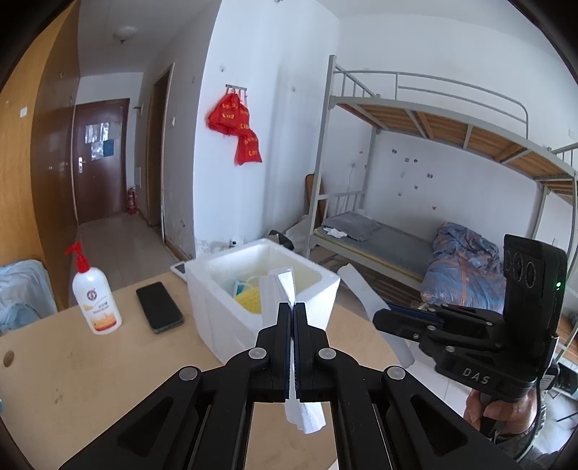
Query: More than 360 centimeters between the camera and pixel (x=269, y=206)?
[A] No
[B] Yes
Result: [A] No
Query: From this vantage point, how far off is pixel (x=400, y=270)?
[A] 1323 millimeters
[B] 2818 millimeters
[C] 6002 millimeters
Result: [A] 1323 millimeters
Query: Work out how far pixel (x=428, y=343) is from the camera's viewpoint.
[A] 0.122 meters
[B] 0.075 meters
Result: [A] 0.122 meters
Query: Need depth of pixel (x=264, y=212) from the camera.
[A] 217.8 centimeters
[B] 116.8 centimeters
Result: [A] 217.8 centimeters
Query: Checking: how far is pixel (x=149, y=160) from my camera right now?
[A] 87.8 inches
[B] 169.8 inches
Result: [A] 87.8 inches
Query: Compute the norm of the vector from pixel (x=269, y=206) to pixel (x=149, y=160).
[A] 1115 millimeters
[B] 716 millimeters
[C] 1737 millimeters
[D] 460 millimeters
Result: [C] 1737 millimeters
